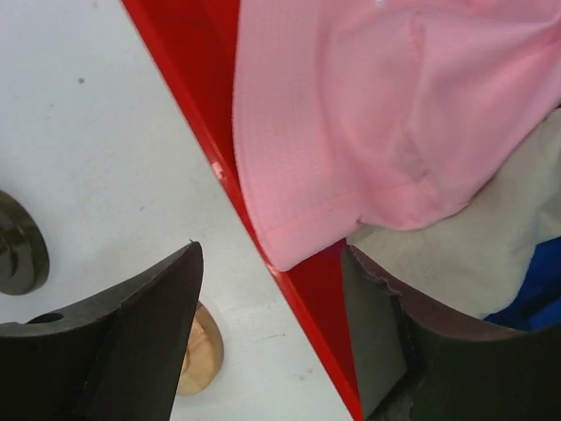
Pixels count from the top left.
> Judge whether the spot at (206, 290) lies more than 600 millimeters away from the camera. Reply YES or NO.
NO
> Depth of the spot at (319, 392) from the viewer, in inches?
15.7 inches
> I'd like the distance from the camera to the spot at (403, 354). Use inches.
2.8 inches
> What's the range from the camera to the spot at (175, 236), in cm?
40.0 centimeters
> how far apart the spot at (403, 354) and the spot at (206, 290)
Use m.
0.360 meters
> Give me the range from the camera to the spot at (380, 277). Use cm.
10.6 centimeters
